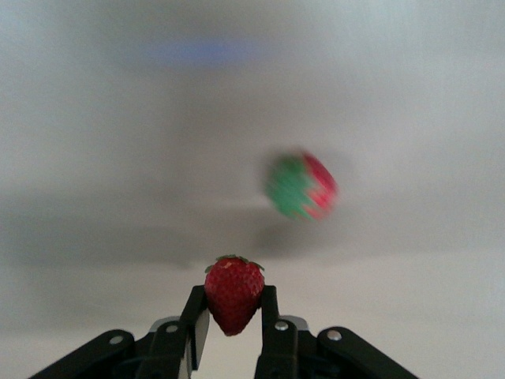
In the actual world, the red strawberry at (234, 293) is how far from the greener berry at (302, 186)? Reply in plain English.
Somewhere around 60 mm.

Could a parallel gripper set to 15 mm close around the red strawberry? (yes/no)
No.

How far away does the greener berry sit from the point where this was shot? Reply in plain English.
150 mm.

